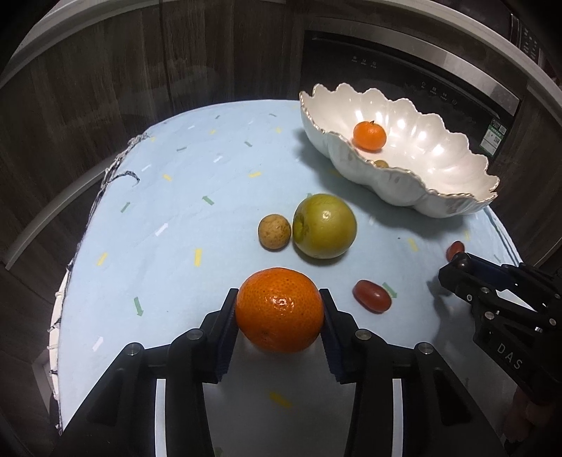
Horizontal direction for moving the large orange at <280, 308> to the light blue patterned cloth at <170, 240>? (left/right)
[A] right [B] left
[B]
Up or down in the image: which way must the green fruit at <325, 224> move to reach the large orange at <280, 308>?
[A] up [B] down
[B]
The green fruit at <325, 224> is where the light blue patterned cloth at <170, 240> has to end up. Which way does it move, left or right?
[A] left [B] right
[B]
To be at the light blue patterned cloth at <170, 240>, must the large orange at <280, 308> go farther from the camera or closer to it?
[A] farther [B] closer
[A]
